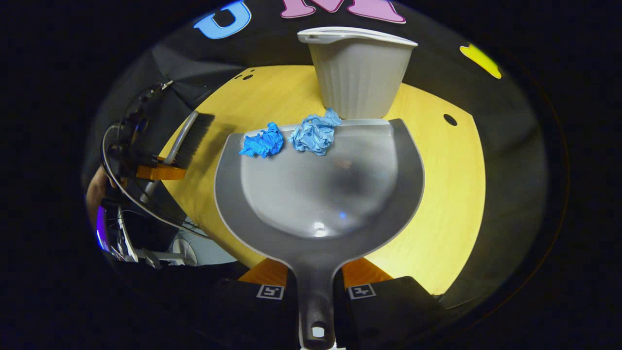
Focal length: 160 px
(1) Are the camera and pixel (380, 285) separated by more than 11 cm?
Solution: No.
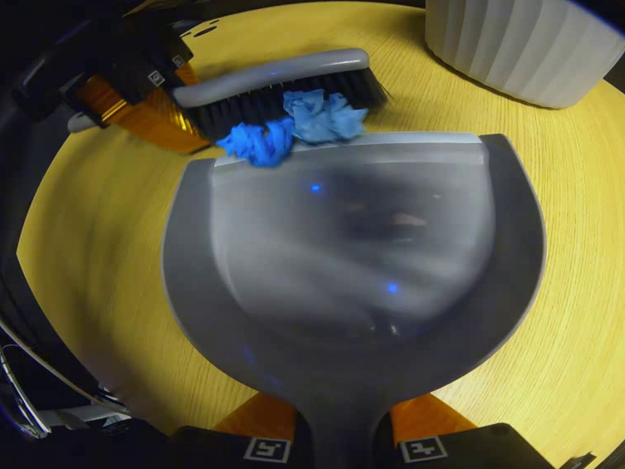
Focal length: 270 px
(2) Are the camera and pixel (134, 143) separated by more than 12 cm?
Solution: Yes.
